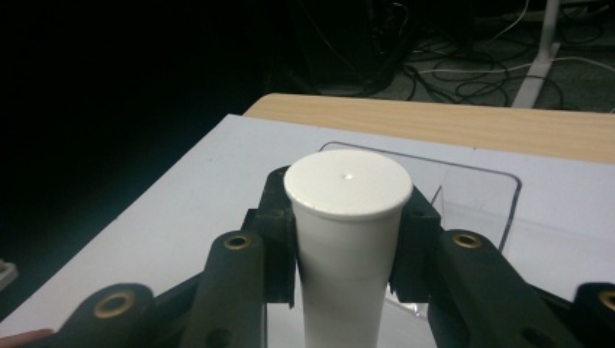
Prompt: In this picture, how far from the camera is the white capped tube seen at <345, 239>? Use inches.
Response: approximately 2.9 in

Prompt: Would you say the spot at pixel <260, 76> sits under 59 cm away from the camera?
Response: no

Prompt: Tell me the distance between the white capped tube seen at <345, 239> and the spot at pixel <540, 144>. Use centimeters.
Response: approximately 34.3 cm

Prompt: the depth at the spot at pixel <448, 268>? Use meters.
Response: approximately 0.066 m

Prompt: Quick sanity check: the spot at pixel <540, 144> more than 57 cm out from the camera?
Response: no

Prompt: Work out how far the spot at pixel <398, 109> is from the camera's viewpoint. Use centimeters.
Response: approximately 44.1 cm

